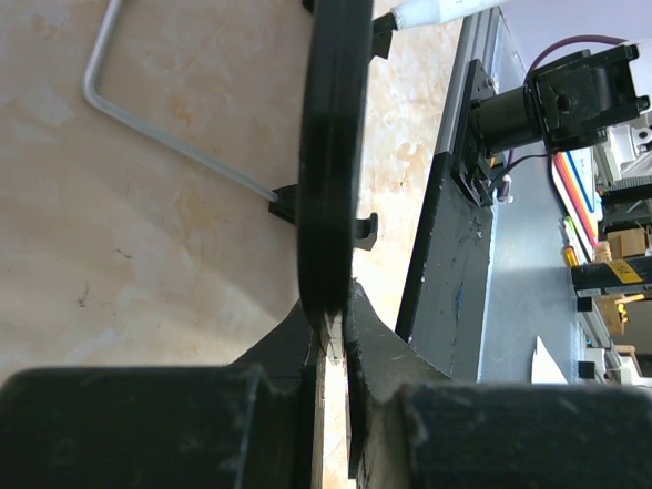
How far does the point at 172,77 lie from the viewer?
0.195m

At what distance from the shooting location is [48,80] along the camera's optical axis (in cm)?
15.6

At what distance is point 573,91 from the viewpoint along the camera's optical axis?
388 mm

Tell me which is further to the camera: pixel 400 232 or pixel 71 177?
pixel 400 232

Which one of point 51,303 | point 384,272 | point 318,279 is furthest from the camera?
point 384,272

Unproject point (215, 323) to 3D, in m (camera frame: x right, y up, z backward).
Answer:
(-0.050, -0.036, -0.197)

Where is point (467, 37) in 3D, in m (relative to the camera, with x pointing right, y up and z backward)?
(0.174, 0.256, -0.524)

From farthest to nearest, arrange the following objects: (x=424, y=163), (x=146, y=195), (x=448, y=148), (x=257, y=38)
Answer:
(x=448, y=148) → (x=424, y=163) → (x=257, y=38) → (x=146, y=195)

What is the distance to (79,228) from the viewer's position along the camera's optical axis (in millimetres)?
158

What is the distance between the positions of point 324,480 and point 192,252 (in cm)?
14.6

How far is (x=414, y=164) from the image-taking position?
0.373 metres

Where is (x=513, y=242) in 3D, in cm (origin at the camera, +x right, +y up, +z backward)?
(23.8, 0.3, -54.3)

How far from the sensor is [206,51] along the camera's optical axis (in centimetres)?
21.3

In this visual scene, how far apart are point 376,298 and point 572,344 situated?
569 mm

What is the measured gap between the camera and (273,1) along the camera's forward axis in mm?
255

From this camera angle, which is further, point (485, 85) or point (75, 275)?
point (485, 85)

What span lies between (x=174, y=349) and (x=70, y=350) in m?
0.040

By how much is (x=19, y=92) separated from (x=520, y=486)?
182 mm

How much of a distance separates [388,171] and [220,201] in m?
0.167

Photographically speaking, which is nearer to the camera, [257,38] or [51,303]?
[51,303]

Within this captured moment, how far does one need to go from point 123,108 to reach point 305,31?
14.5cm

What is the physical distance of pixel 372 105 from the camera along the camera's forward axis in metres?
0.331

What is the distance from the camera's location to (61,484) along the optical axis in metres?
0.030
